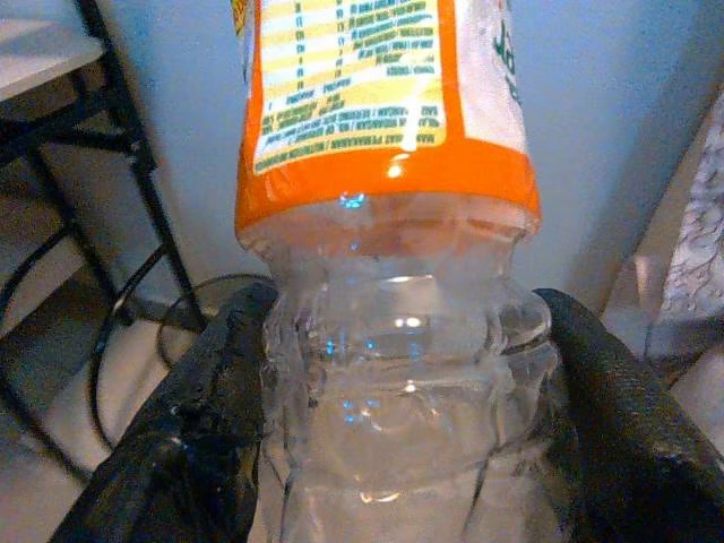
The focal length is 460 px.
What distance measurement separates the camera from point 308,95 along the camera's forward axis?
66 millimetres

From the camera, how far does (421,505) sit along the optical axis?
0.224ft

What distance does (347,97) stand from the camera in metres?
0.064

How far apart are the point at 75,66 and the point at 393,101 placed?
0.620m

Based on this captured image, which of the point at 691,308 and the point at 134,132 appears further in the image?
the point at 134,132

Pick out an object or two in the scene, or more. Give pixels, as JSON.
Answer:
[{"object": "ribbed clear bottle", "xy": [390, 215]}]

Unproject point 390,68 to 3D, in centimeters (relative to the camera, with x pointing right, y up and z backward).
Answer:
(0.4, 2.8, -6.4)

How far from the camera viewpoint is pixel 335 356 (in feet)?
0.223

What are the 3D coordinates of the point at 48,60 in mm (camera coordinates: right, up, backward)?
(-367, 243, -541)

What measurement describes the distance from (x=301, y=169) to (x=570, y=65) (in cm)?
51.4

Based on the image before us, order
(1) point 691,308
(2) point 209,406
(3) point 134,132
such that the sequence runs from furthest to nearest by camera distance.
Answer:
(3) point 134,132
(1) point 691,308
(2) point 209,406

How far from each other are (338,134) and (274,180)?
0.011 meters

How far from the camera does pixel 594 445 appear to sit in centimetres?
6.5

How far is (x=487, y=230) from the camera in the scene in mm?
65

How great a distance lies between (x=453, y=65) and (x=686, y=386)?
0.548 meters

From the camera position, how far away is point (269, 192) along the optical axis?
65 millimetres

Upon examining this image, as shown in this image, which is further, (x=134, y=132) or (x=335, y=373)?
(x=134, y=132)

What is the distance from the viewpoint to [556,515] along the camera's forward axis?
6.8 cm
